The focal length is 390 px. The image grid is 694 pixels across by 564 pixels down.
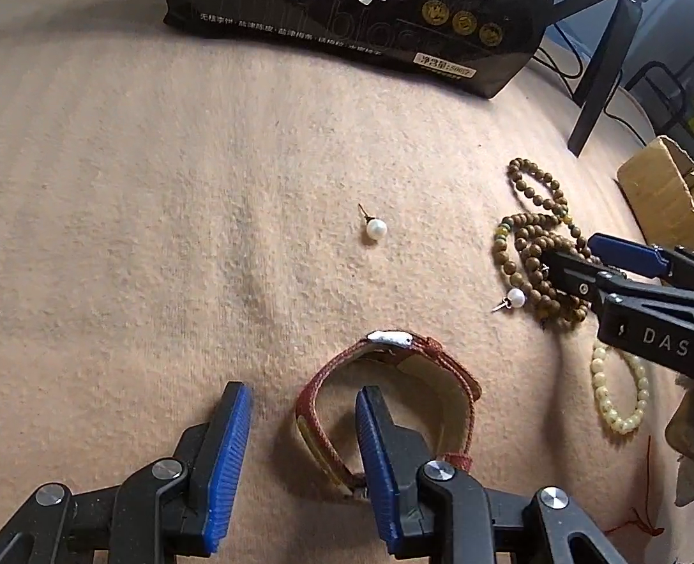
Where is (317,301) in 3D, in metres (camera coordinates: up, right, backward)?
(-0.007, -0.010, -0.139)

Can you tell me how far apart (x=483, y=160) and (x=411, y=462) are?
18.5cm

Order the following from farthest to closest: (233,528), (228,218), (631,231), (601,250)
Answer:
(631,231) > (601,250) > (228,218) > (233,528)

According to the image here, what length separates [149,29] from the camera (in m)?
0.175

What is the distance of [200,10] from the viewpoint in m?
0.174

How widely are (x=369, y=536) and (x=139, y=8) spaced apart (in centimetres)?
30.4

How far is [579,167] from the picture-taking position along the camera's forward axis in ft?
0.877

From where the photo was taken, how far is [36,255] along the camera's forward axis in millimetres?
107

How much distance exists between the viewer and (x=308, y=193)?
158mm

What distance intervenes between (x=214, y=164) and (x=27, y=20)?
19.9 cm

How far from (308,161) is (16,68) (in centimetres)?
17.7

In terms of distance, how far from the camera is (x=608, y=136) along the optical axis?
0.341 m

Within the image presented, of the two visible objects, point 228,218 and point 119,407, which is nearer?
point 119,407

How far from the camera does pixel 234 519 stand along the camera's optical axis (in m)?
0.099

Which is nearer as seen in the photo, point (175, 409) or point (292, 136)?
point (175, 409)

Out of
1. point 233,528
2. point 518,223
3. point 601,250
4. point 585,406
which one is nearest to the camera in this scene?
point 233,528

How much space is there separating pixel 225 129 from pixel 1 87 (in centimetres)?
13.3

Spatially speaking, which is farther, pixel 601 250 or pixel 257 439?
pixel 601 250

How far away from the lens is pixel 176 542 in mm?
59

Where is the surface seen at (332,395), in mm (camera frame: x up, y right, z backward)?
(-37, -4, -126)

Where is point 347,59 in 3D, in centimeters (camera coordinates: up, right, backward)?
(13.7, 0.3, -21.5)

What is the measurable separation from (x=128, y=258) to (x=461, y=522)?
12.5cm

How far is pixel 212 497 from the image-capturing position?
0.068 m
